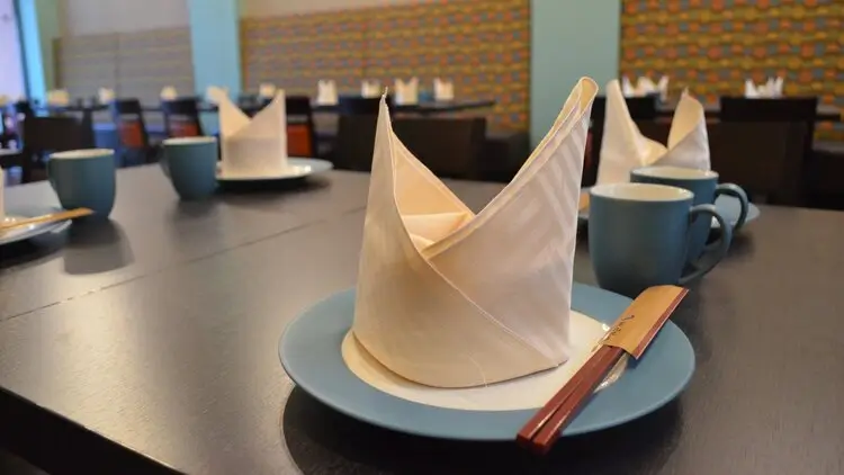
### Where along the depth axis is the folded white napkin seen at <472, 262>, counting from the camera? In centimetres, please. A rough figure will do. Answer in JSON.
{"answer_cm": 62}

### Estimate the true distance between the chopstick pair seen at <601, 365> and pixel <468, 331>. In centimetres, please. A rough figure will do. Answer in JSON.
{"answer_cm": 8}

### How far off is the chopstick pair seen at <601, 365> from whoever took this picture? In centimetres, please. A rough figure will do. Answer in JSON.
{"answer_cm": 61}

### Distance between the blue plate seen at <488, 426> and the folded white napkin seen at <472, 262> please
In centimetres, please. A rough figure will do. Answer in JSON.
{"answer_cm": 11}

### From the camera's point of view, is pixel <71, 402> or the blue plate seen at <488, 426> farther away? Answer in JSON.
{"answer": "pixel <71, 402>"}

### Depth of pixel <407, 270> from the viewer? In centimetres, please. A rough figure will do. Answer in JSON.
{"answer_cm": 62}

